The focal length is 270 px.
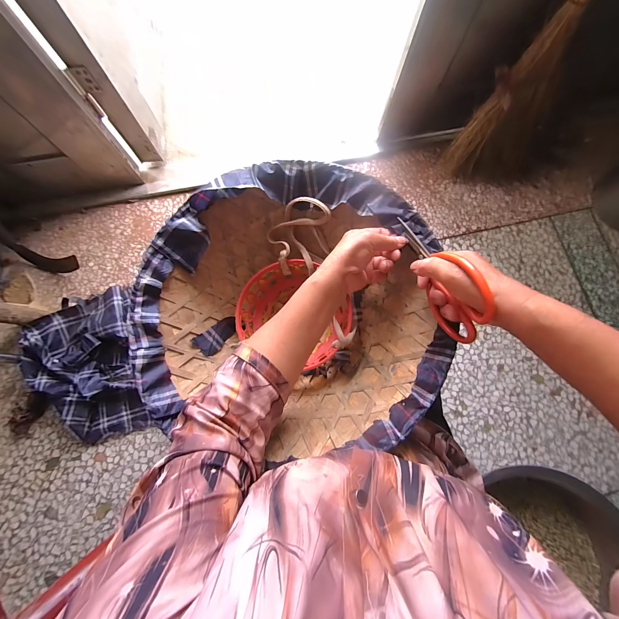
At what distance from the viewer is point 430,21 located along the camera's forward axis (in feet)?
2.053

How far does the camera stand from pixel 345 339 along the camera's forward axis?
1.303ft

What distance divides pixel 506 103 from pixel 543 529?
1.140 metres

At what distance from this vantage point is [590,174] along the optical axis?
979 millimetres

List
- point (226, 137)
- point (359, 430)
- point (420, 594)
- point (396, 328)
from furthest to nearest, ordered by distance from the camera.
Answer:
1. point (226, 137)
2. point (396, 328)
3. point (359, 430)
4. point (420, 594)

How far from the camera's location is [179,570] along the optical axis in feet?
0.559

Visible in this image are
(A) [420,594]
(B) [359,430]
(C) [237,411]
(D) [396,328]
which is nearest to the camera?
(A) [420,594]

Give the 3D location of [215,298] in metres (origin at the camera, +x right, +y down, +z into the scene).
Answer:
(-0.151, -0.017, 0.442)

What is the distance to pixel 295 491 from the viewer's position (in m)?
0.225

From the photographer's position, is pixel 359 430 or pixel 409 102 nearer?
pixel 359 430

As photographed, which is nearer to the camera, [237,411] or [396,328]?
[237,411]

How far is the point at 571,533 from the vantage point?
69.9 centimetres

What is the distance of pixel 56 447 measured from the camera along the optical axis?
742mm

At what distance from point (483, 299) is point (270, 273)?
311 millimetres

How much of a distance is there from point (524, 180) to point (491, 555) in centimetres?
115.9

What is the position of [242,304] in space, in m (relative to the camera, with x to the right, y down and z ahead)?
(-0.109, -0.008, 0.445)

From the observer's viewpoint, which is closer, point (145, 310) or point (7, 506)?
point (145, 310)

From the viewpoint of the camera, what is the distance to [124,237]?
887 millimetres

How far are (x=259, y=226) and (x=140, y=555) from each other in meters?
0.404

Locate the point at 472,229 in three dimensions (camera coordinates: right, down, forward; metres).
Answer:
(0.540, -0.267, 0.912)

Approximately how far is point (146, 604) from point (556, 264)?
120.7 cm

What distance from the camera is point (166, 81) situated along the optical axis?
1002 mm

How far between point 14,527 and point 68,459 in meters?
0.186
